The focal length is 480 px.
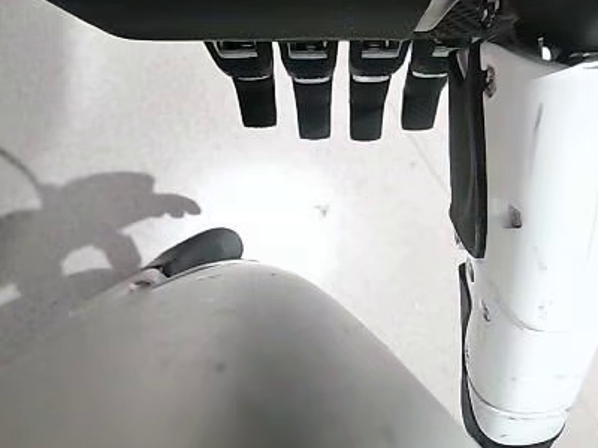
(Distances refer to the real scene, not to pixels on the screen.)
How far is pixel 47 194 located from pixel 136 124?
0.338ft

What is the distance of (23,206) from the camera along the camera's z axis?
464 mm

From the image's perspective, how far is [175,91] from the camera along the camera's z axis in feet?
1.675

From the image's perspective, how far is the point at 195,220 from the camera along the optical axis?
522 mm

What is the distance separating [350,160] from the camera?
58.7 cm

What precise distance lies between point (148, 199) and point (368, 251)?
0.851 feet

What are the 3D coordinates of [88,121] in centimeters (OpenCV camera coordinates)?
(-20.2, -10.0, 48.1)

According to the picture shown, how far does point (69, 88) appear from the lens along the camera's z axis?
1.554ft

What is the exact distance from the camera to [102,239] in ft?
1.605

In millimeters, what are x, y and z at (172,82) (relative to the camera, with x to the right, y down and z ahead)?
(-132, -149, 509)

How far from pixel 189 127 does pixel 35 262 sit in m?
0.187

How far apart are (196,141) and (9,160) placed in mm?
165

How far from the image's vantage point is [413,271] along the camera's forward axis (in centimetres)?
61.8

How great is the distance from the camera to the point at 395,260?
1.998 ft

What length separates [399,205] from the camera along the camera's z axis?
24.03 inches

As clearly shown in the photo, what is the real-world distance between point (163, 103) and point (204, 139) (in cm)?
5.4

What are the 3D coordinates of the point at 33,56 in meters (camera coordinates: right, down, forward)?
(-0.246, -0.157, 0.460)
